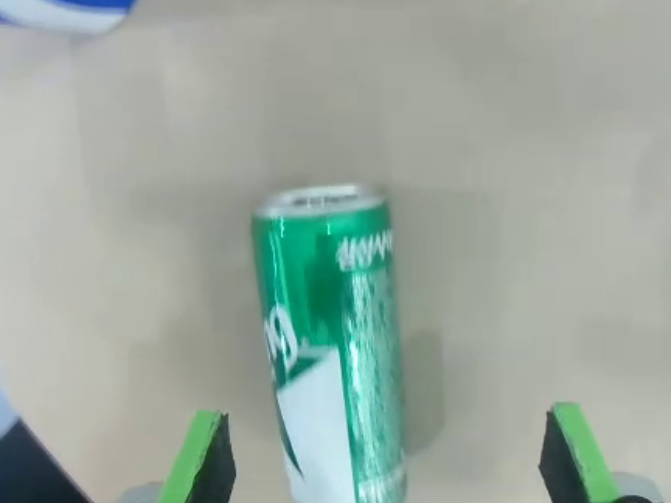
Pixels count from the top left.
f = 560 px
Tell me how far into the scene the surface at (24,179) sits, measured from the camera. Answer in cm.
26.8 centimeters
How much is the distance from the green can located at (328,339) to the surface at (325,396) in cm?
2.3 centimeters
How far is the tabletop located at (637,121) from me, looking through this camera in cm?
19.0 centimeters
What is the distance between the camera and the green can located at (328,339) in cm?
19.4 centimeters
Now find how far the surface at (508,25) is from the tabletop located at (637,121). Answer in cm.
6.1 centimeters
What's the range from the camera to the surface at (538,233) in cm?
21.0 centimeters
